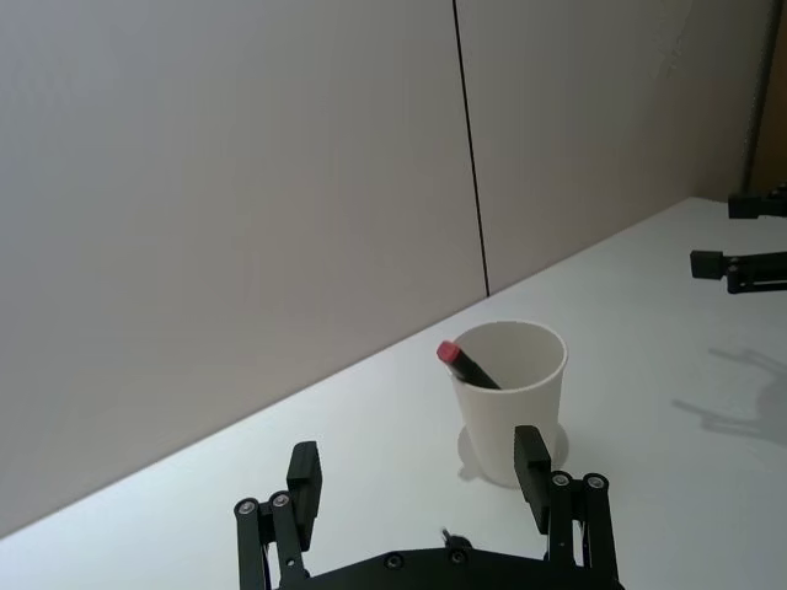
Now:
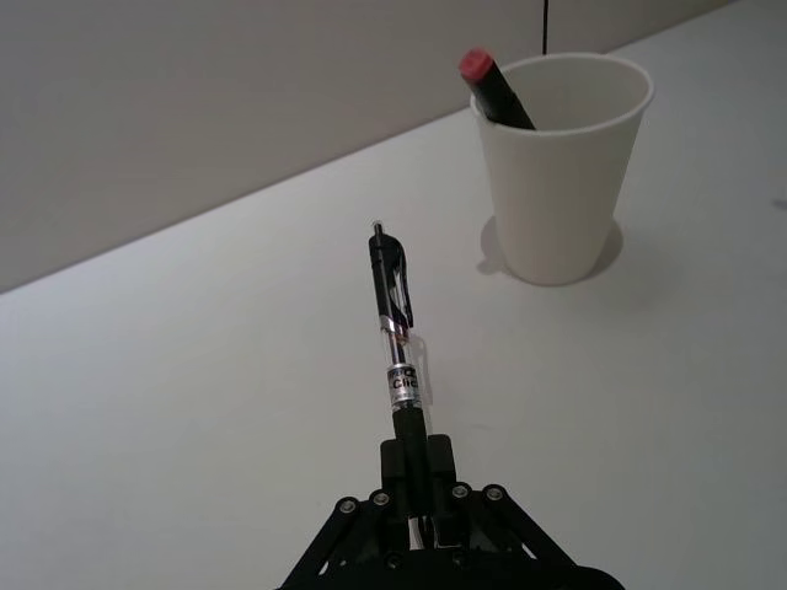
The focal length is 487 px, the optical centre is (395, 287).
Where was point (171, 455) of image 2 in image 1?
out of view
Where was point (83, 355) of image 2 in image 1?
out of view
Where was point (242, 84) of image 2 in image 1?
[285, 379]
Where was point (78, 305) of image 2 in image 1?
out of view
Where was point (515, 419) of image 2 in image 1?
out of view
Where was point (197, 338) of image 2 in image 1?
out of view
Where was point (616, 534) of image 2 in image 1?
out of view
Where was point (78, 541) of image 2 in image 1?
out of view
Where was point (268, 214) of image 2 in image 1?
hidden
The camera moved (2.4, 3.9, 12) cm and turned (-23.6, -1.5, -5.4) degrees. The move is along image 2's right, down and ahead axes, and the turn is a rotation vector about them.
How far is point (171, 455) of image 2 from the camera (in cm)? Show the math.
Same point in image 1: out of view, so can't triangulate
Estimated depth ≈ 26.4 cm
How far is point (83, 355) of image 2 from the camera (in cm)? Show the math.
Same point in image 1: out of view, so can't triangulate
Estimated depth ≈ 32.3 cm
